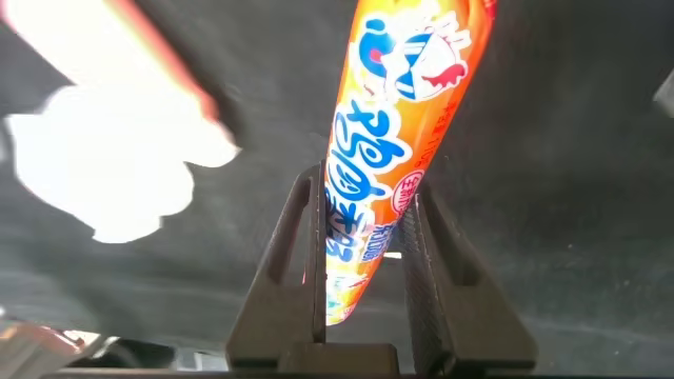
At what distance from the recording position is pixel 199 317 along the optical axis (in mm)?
382

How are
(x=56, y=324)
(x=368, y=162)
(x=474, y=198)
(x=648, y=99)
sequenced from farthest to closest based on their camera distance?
(x=56, y=324), (x=474, y=198), (x=648, y=99), (x=368, y=162)

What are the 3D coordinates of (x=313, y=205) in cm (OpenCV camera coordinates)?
(-0.7, 0.4, 10.5)

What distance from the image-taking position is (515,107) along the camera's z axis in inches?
6.04

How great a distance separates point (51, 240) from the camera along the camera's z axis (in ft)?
1.200

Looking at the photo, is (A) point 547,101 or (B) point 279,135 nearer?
(A) point 547,101

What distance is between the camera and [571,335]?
234 mm

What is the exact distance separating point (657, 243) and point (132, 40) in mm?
283

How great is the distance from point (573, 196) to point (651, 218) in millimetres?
37

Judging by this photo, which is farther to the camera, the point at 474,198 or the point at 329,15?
the point at 474,198

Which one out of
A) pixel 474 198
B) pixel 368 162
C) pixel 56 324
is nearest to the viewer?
pixel 368 162

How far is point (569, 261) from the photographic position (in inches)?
7.73

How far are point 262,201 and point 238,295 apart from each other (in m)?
0.135

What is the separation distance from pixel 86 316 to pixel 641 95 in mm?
624

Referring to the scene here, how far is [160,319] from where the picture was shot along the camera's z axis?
1.365ft

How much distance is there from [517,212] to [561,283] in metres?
0.064

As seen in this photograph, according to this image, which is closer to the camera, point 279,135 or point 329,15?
point 329,15

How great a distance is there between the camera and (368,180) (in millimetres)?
94

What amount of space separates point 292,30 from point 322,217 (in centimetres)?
10.3

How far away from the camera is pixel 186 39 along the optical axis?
0.589 ft

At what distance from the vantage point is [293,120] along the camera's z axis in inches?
7.54

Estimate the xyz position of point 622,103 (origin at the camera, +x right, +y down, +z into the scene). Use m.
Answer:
(0.119, -0.037, 0.140)

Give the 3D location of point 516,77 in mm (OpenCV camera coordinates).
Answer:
(78, -50, 146)
